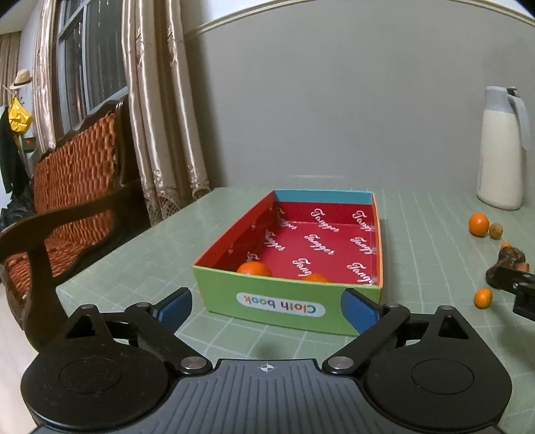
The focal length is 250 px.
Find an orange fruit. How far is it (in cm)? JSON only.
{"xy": [253, 267], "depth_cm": 24.9}
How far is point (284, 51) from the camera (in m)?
0.556
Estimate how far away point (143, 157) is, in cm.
67.4
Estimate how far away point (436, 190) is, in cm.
51.8
